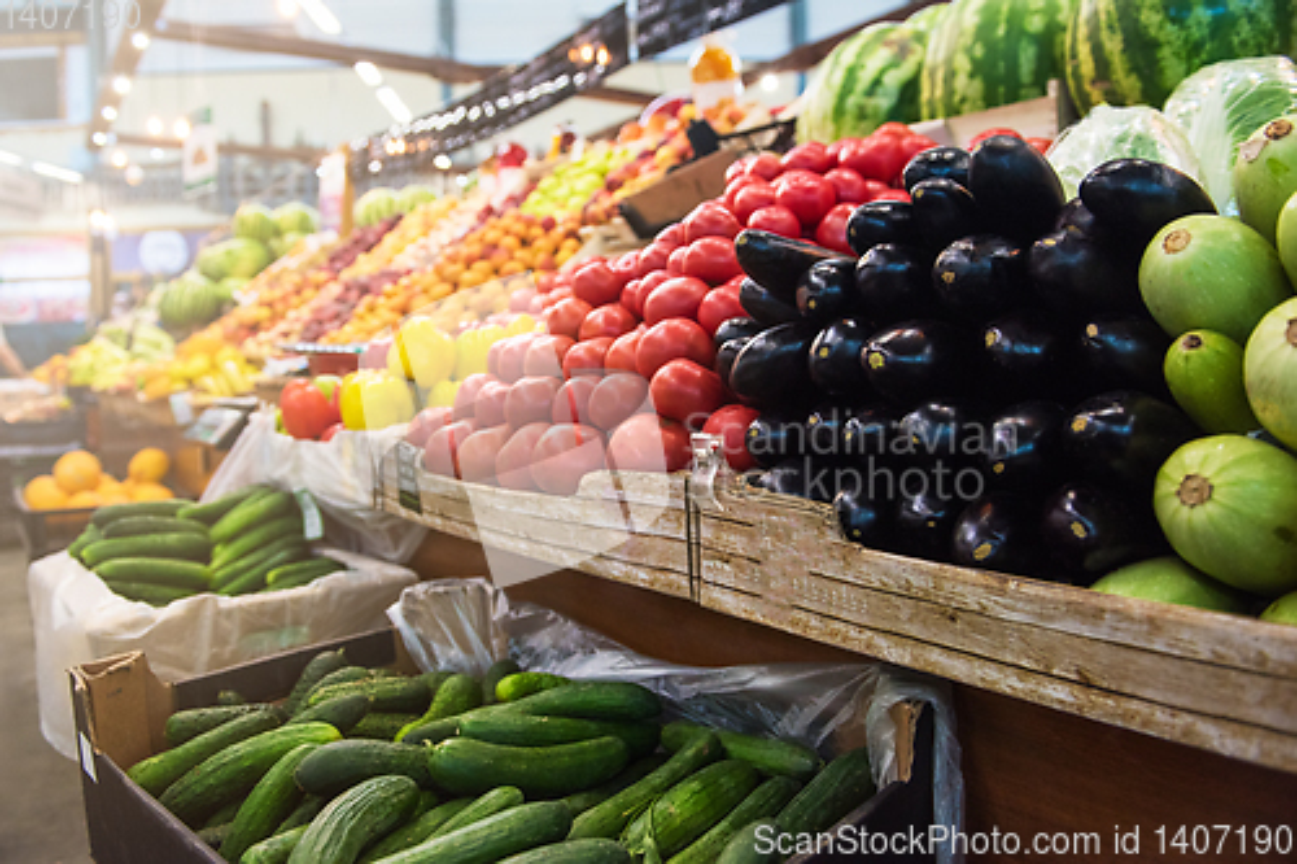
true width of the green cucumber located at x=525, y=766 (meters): 0.038
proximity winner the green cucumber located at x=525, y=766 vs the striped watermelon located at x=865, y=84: green cucumber
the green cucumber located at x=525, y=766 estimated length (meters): 0.162
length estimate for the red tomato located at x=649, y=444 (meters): 0.069
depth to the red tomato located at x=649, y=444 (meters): 0.886
